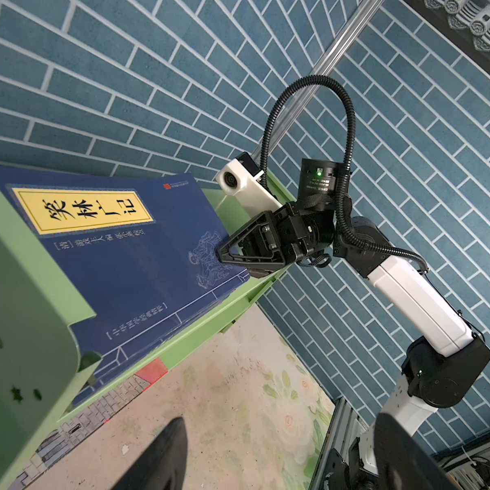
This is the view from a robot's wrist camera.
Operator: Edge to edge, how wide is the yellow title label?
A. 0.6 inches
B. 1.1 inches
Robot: B.
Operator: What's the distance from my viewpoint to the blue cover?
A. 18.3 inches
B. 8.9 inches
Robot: B.
